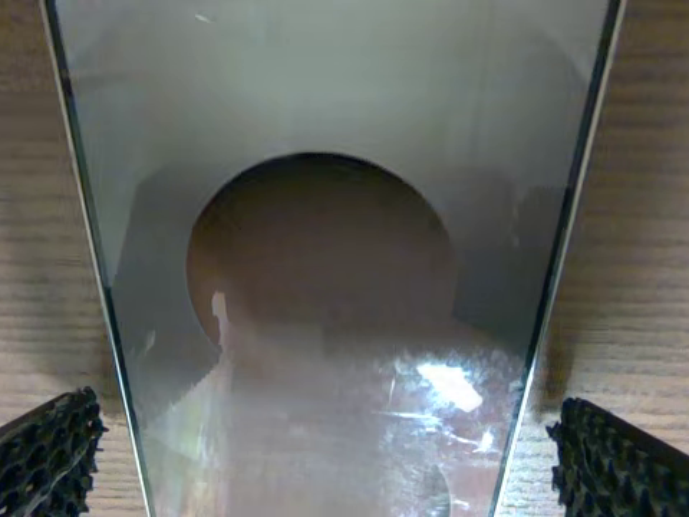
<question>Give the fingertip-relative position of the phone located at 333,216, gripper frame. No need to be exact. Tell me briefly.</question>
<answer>0.00 metres to the right, 0.04 metres up and 0.01 metres forward to get there.</answer>
